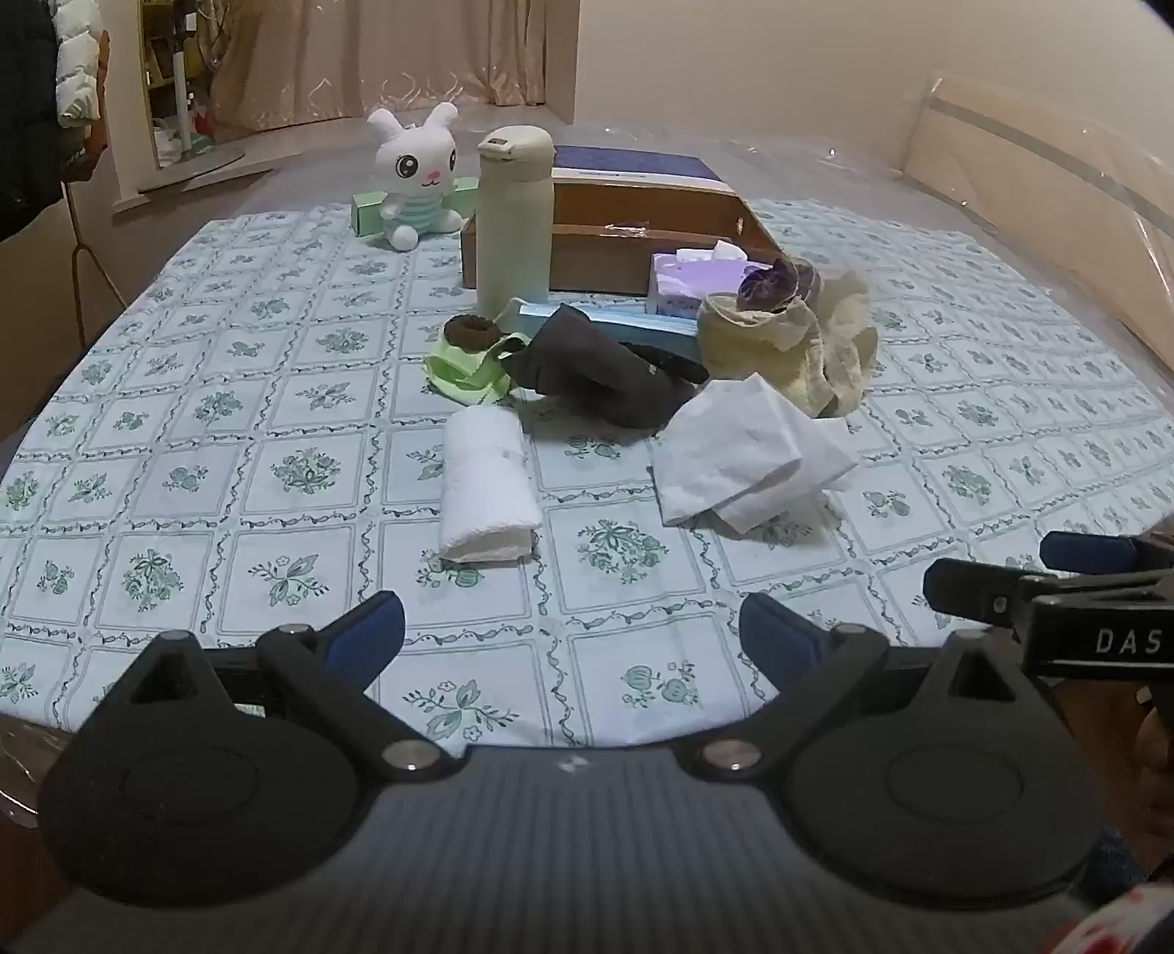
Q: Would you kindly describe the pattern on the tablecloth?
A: It has a grid of squares with green plant and flower motifs inside them.
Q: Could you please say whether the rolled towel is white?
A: Yes, it is white.
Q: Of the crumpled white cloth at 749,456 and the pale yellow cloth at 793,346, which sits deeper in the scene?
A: pale yellow cloth
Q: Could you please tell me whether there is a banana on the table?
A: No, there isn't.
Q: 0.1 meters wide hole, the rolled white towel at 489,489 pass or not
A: Yes.
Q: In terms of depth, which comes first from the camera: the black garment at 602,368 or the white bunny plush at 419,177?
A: black garment
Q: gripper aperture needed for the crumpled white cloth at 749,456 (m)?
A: 0.105
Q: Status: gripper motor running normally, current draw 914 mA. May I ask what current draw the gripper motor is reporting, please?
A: The gripper motor is reporting a current draw of 914 mA.
